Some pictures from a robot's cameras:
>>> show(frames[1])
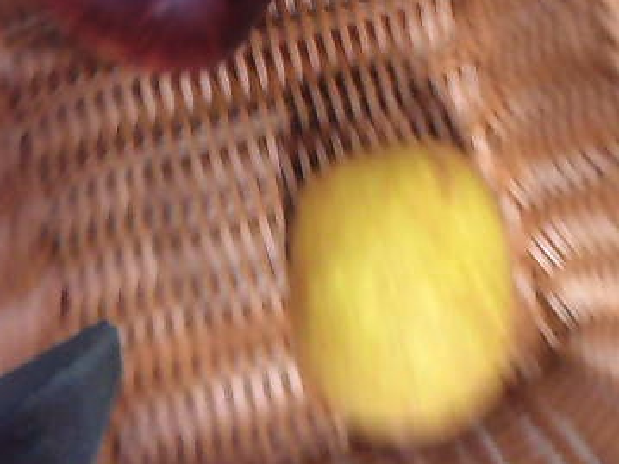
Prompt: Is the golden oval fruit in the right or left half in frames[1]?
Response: right

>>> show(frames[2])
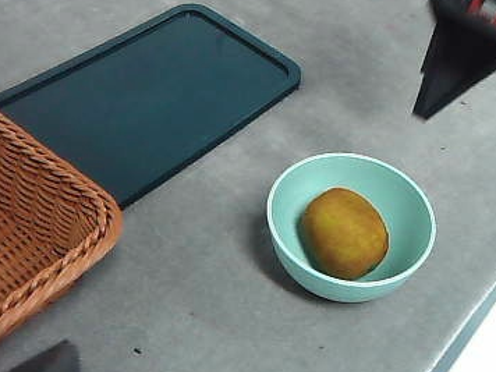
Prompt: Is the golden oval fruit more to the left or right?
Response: right

